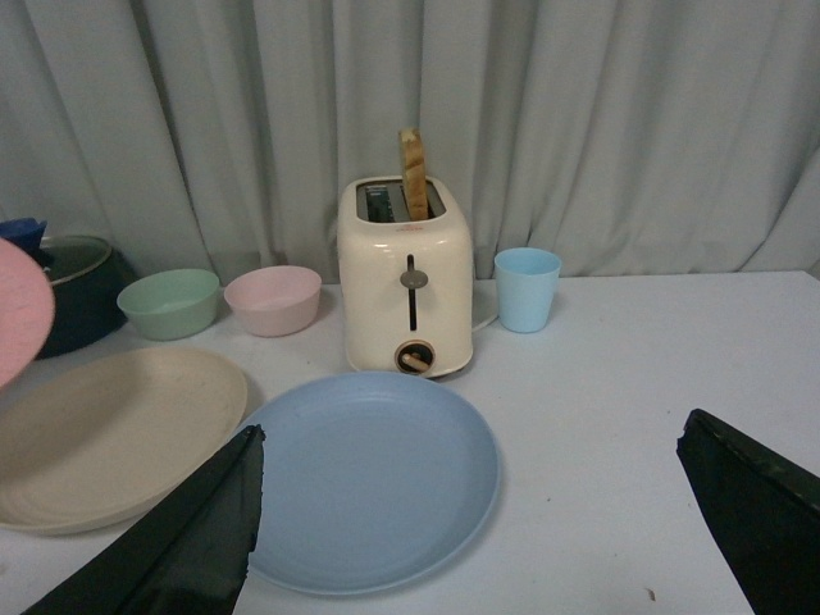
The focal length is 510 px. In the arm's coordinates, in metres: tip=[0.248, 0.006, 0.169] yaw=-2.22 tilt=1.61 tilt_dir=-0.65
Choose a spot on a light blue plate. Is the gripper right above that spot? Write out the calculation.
Light blue plate: at (365, 474)
Where the gripper would land: below the picture
Error right in the picture ≈ -0.053 m
Error up in the picture ≈ 0.237 m
Picture right, in the arm's axes = (cos(yaw), sin(yaw)) = (cos(-2.22), sin(-2.22)) = (-0.605, -0.797)
Picture up, in the arm's axes = (-sin(yaw), cos(yaw)) = (0.797, -0.605)
Move = error right × picture right + error up × picture up = -0.053 × (-0.605, -0.797) + 0.237 × (0.797, -0.605) = (0.221, -0.101) m
Target = tip + move = (0.248, 0.006) + (0.221, -0.101) = (0.469, -0.095) m
Distance to move = √(0.221² + (-0.101)²) = 0.243 m
Lined up (within 0.02 m)? 0.243 ≥ 0.02, so no
